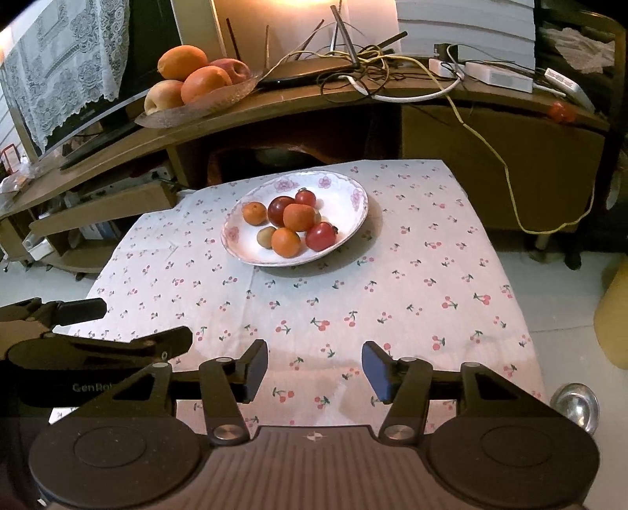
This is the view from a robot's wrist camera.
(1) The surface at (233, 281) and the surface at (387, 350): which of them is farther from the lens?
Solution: surface at (233, 281)
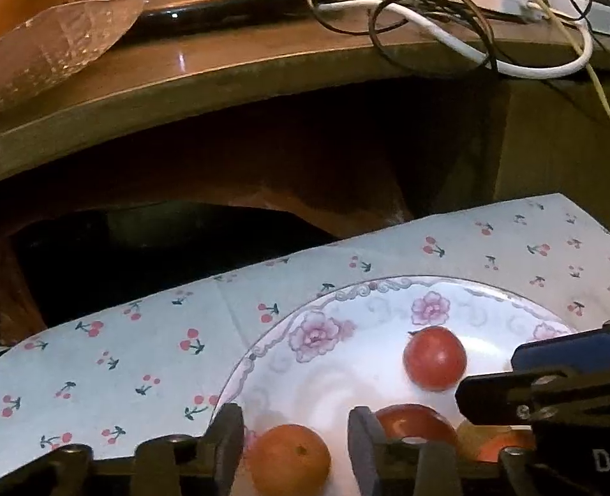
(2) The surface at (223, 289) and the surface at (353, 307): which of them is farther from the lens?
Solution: surface at (223, 289)
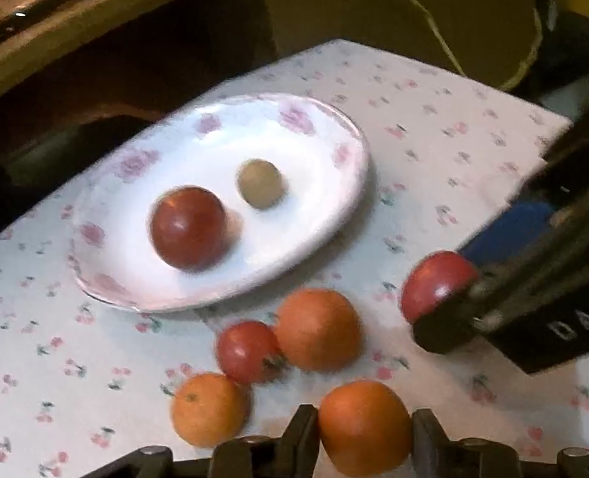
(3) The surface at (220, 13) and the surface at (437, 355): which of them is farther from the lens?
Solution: surface at (220, 13)
